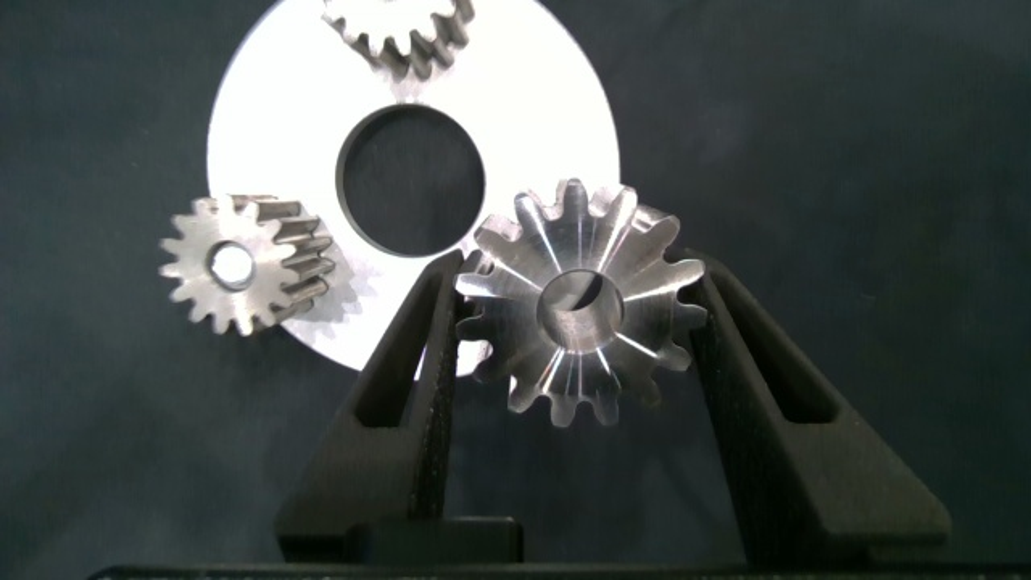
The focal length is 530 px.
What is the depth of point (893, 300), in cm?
18.0
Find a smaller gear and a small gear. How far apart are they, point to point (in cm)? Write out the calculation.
Smaller gear: pixel (406, 33), depth ≈ 13.9 cm
Small gear: pixel (248, 266), depth ≈ 15.2 cm
Gap across the image ≈ 7.9 cm
Depth gap = 15.2 − 13.9 = 1.3 cm
Straight-line distance = √(gap across the image² + depth gap²) = √(7.9² + 1.3²) = 8.0 cm
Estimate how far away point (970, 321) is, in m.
0.181
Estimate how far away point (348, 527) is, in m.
0.064
